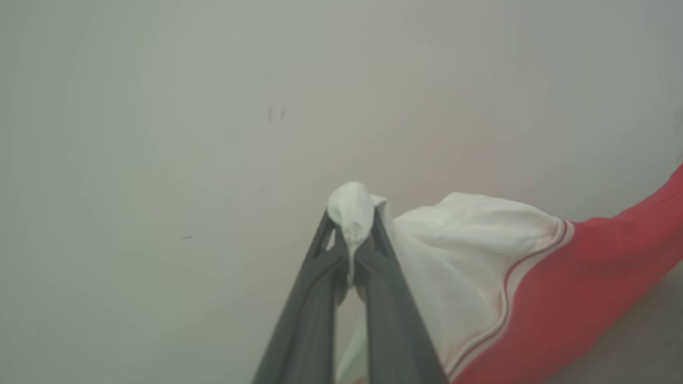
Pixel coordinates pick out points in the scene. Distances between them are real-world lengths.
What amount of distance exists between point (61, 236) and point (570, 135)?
0.590 m

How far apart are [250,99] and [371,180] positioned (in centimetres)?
14.9

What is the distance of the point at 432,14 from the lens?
31.5cm

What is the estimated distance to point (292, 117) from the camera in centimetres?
31.5

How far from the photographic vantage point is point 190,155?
304mm

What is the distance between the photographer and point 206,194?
0.318m

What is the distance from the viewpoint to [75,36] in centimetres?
25.8

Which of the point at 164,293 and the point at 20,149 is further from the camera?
the point at 164,293

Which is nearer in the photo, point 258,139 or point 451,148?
point 258,139

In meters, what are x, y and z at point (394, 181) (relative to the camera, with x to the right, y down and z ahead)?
(0.061, -0.013, 0.361)

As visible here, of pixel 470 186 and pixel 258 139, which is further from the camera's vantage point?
pixel 470 186

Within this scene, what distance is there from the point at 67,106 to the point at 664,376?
0.551 meters

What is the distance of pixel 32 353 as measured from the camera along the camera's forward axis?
1.069 ft

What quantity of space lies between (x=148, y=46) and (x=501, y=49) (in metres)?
0.357

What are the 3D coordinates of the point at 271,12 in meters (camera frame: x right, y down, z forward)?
(-0.063, -0.162, 0.284)

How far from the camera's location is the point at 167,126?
0.293 metres

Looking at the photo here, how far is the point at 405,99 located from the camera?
0.335 metres
